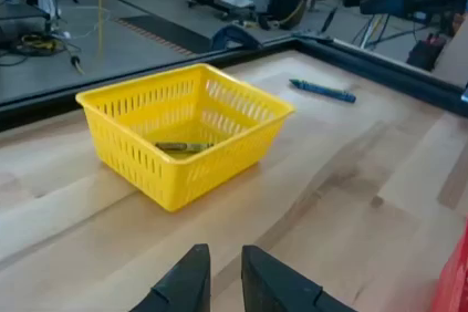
hand lateral shift for the yellow basket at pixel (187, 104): 0.7 inches to the left
the yellow basket vertical offset from gripper line, end-effector frame: 0.8 inches up
fingertip approach offset of the yellow basket: 10.9 inches
